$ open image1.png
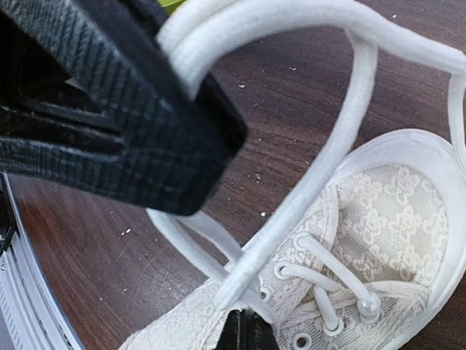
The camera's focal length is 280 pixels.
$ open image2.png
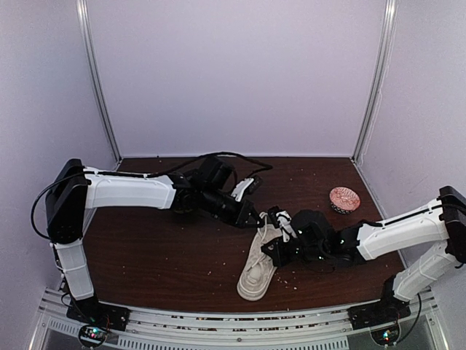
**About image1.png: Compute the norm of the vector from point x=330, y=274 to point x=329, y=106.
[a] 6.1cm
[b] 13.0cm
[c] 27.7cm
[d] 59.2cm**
[b]

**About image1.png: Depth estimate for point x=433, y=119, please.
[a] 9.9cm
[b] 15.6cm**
[b]

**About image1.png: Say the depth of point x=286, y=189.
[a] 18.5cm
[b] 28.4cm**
[a]

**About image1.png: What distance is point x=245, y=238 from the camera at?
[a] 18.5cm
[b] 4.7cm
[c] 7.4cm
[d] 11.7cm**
[a]

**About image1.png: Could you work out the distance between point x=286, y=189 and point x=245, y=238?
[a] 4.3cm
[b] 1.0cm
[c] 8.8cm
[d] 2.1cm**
[a]

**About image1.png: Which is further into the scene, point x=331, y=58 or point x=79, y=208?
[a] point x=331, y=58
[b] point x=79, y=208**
[b]

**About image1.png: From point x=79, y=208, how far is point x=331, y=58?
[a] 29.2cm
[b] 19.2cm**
[a]

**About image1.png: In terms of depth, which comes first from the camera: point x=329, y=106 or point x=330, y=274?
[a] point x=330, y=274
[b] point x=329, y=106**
[a]

